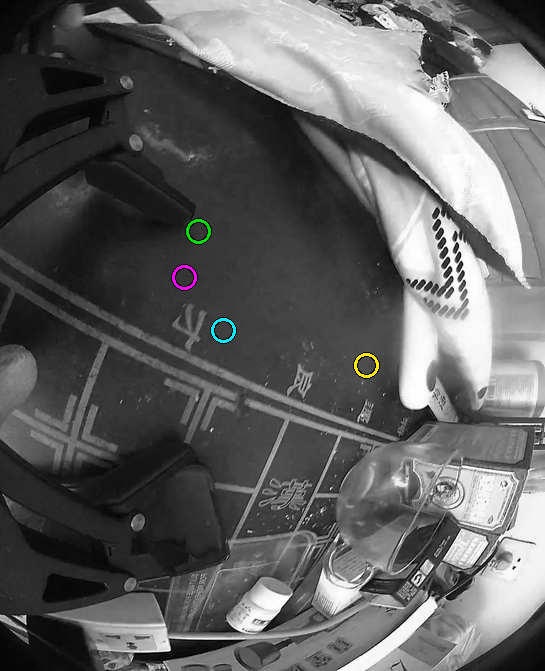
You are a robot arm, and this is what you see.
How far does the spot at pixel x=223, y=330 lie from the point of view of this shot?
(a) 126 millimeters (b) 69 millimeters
a
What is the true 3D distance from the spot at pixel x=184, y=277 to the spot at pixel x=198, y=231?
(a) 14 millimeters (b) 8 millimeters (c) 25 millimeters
c
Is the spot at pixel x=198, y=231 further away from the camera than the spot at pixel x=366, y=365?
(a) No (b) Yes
a
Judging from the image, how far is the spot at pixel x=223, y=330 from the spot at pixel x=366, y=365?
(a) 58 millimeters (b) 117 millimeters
b
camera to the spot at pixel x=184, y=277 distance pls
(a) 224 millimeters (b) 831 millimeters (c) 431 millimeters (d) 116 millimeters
d
